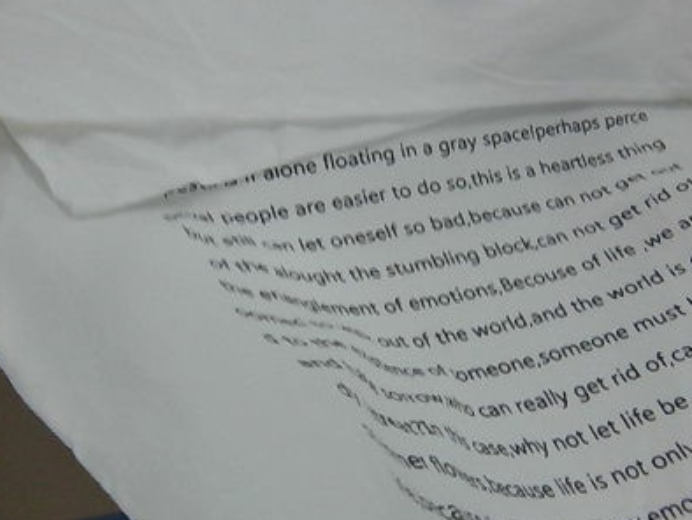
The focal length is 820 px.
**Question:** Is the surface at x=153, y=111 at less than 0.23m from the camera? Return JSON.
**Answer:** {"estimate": false}

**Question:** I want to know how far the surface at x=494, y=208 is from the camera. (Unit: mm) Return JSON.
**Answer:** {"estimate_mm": 413}

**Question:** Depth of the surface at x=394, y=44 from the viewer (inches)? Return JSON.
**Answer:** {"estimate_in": 16.6}

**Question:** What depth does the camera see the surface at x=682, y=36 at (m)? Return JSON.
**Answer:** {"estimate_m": 0.518}

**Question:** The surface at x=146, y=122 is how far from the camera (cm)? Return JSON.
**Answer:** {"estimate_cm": 36.4}

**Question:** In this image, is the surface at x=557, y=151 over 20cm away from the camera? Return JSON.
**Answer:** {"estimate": true}

